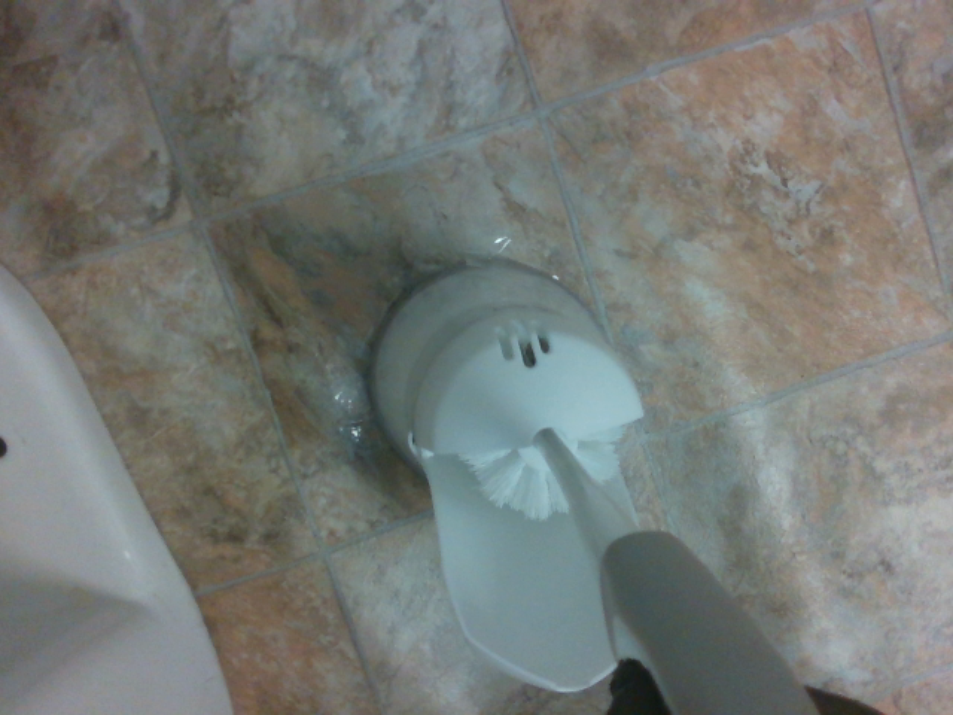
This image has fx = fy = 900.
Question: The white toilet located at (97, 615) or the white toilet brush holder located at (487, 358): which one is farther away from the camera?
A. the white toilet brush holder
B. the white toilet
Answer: B

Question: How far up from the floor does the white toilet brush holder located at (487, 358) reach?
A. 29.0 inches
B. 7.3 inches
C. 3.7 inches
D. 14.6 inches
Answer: B

